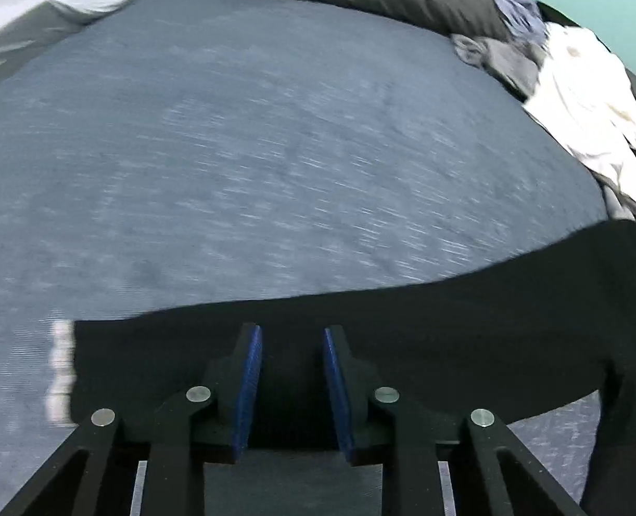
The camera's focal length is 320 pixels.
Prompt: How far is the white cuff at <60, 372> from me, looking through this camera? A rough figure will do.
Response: around 12 cm

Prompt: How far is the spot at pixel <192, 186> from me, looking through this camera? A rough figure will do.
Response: around 21 cm

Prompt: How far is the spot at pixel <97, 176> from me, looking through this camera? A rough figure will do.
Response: around 20 cm

